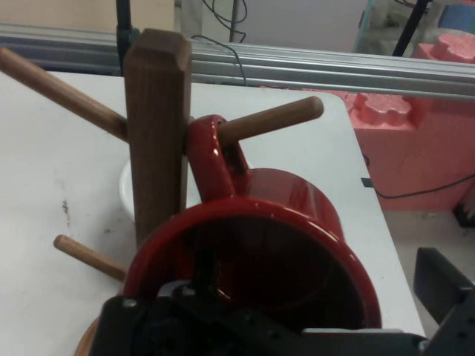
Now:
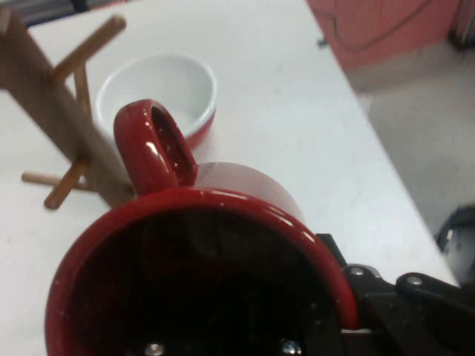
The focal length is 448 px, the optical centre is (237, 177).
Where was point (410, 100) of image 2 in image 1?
[408, 259]
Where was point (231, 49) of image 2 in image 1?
[273, 158]
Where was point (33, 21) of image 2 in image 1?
[72, 68]
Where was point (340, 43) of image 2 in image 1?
hidden
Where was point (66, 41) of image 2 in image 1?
[104, 97]
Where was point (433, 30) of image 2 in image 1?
[443, 198]
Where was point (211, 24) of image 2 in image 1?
hidden
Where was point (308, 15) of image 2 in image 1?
[357, 149]
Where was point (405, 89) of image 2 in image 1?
[406, 246]
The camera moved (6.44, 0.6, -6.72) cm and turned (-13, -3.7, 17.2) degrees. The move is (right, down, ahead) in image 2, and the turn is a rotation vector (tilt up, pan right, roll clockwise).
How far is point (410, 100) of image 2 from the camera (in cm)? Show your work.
Same point in image 1: (408, 259)
Lens distortion: small
Corrected for the turn = (408, 259) rotated by (13, 3.7, -17.2) degrees = (443, 99)
Shift in x = 443 - 410 = 33 px
Pixels from centre = 443 - 237 = 206 px
Depth = (focal length * move right - pixels from centre * move ahead) / shift = (448 * 6.44 - 206 * (-6.72)) / 33 = (2885.12 - (-1384.32)) / 33 = 4269.44 / 33 = 129.4 cm
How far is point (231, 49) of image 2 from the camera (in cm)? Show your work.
Same point in image 1: (273, 158)
Lens distortion: small
Corrected for the turn = (273, 158) rotated by (13, 3.7, -17.2) degrees = (281, 39)
Shift in x = 281 - 231 = 50 px
Pixels from centre = 281 - 237 = 44 px
Depth = (focal length * move right - pixels from centre * move ahead) / shift = (448 * 6.44 - 44 * (-6.72)) / 50 = (2885.12 - (-295.68)) / 50 = 3180.8 / 50 = 63.6 cm
